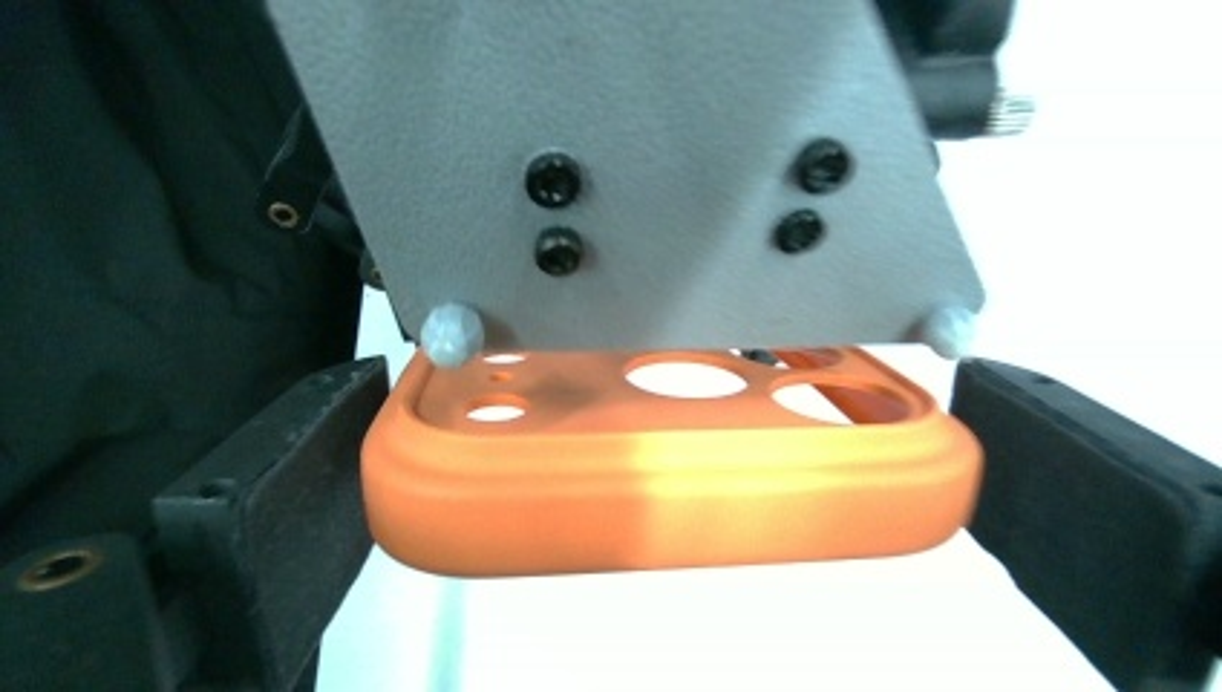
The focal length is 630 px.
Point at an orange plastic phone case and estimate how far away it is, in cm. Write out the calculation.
Location: (629, 480)
Edges: (363, 468), (977, 452)
Apparent span = √((977 − 363)² + (468 − 452)²) = 614 px
Physical span ≈ 6.9 cm
Distance from the camera = focal length × physical span / apparent span = 630 × 6.9 / 614 = 7.1 cm
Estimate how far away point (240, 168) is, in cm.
29.2
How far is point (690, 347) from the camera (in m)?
0.060
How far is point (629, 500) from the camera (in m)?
0.065
